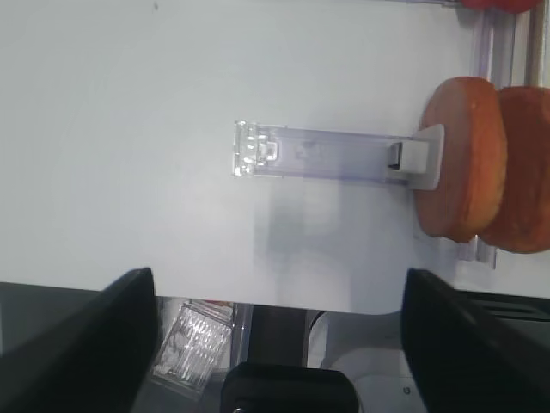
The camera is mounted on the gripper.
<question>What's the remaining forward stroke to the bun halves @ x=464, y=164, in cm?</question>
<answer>9.9</answer>
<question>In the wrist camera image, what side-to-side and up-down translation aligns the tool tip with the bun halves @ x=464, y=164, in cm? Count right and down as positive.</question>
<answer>+9.5, -0.3</answer>
